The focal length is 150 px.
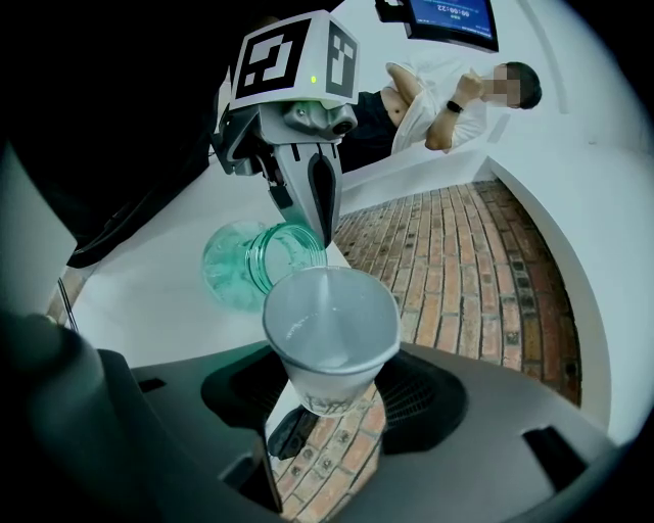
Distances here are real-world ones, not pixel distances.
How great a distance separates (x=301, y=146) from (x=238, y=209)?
26.9 centimetres

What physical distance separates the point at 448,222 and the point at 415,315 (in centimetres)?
50.5

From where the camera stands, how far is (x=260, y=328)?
306 millimetres

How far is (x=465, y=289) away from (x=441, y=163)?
869 millimetres

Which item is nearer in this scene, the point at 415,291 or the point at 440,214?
the point at 415,291

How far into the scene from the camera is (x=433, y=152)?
2.507 feet

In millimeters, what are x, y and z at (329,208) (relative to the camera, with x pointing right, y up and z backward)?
(-1, 47, -127)

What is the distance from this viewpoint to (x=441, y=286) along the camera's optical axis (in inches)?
17.18

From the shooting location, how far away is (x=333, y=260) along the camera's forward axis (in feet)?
1.642

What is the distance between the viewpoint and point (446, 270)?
0.467 meters

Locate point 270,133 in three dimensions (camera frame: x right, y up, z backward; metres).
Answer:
(-0.037, 0.080, -0.075)

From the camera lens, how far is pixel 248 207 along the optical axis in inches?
12.17

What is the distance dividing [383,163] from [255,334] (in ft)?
4.188

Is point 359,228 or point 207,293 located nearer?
point 207,293

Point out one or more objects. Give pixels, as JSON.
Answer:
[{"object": "person", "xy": [430, 96]}, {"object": "cup", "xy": [330, 326]}]

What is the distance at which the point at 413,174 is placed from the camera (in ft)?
2.968

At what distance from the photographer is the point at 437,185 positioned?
33.89 inches

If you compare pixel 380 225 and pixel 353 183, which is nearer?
pixel 380 225
